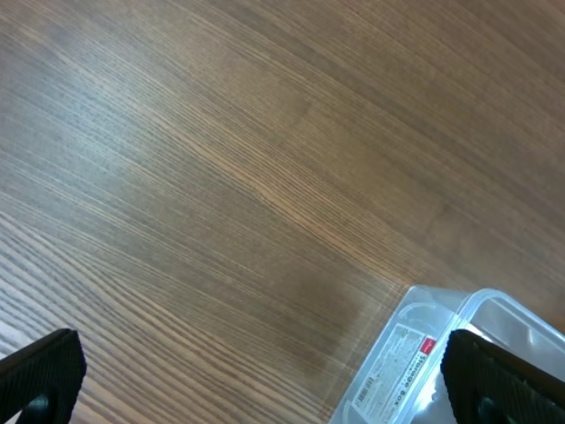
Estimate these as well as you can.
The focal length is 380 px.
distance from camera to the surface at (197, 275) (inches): 12.7
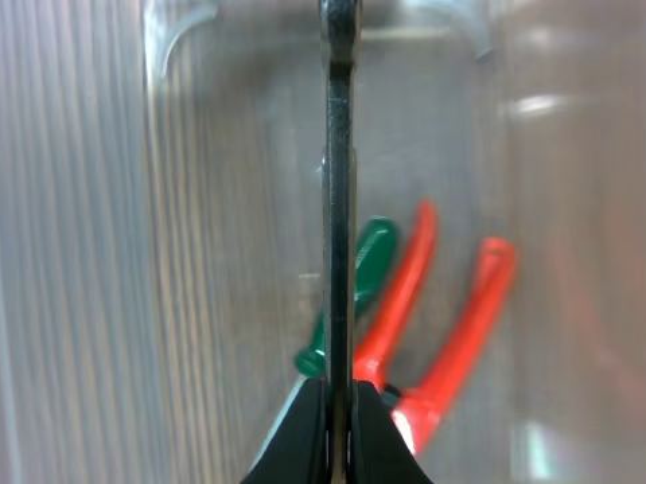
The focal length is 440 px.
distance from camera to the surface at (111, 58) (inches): 7.6
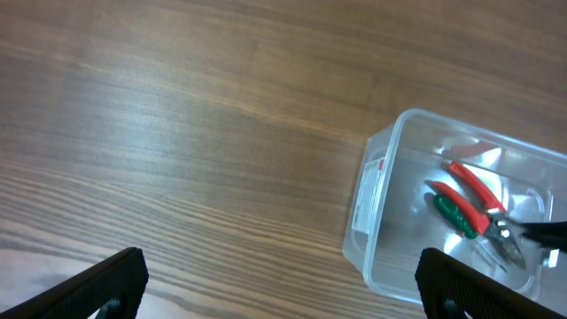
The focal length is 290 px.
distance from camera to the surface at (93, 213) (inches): 12.9
